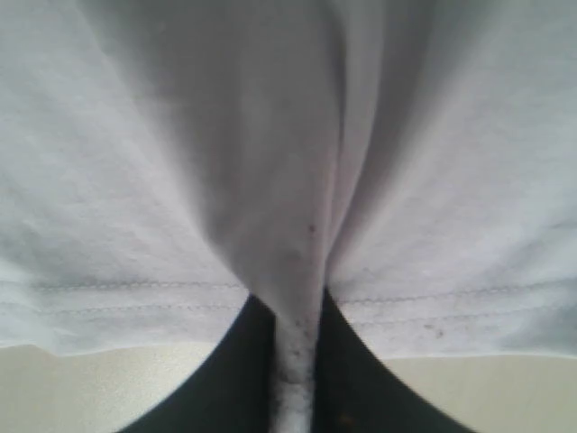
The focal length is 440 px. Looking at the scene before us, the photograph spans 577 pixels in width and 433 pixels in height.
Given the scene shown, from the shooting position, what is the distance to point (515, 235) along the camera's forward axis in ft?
0.36

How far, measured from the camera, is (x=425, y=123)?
9.8cm

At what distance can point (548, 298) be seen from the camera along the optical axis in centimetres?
11.6

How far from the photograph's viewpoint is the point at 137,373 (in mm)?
130

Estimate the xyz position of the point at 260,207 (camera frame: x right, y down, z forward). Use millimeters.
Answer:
(-6, 2, 107)

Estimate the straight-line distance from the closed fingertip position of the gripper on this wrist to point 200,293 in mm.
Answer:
27

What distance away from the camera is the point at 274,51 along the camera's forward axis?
0.09 metres

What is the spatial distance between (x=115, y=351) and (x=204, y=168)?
0.06 metres

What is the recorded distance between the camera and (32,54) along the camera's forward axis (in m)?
0.10

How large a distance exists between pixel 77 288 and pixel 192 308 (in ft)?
0.11

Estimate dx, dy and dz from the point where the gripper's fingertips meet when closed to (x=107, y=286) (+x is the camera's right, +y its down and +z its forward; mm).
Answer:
(-51, -9, 4)

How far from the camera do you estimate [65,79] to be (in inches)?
3.86

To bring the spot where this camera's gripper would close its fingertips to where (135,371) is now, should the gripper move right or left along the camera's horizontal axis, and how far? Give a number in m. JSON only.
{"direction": "left", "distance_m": 0.045}

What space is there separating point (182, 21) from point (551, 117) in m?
0.08

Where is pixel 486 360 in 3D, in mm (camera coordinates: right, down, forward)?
(56, 45, 126)

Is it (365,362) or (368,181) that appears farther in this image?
(368,181)

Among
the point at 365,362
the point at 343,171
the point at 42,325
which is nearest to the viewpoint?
the point at 365,362

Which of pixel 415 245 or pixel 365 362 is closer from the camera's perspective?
pixel 365 362

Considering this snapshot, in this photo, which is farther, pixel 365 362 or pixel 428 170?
pixel 428 170

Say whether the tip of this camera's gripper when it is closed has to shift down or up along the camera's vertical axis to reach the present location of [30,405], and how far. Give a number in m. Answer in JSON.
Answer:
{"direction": "down", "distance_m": 0.028}

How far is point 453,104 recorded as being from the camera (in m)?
0.10

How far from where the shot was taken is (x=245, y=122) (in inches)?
3.93

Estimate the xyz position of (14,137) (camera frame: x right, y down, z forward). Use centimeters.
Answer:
(-6.3, -1.4, 10.4)

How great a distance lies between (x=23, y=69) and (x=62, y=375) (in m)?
0.09

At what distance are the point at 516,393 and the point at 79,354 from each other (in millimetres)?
127

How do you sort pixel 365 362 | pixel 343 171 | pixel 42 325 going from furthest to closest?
pixel 42 325
pixel 343 171
pixel 365 362
